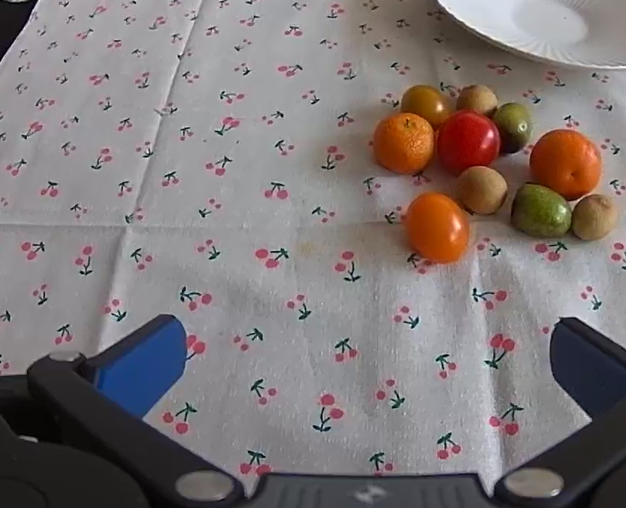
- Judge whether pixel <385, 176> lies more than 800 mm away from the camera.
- no
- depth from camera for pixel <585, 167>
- 28.8 cm
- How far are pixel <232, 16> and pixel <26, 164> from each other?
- 20.9 cm
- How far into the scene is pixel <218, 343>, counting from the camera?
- 28.2 cm
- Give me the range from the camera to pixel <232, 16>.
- 43.9 cm
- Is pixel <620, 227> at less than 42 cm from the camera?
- yes
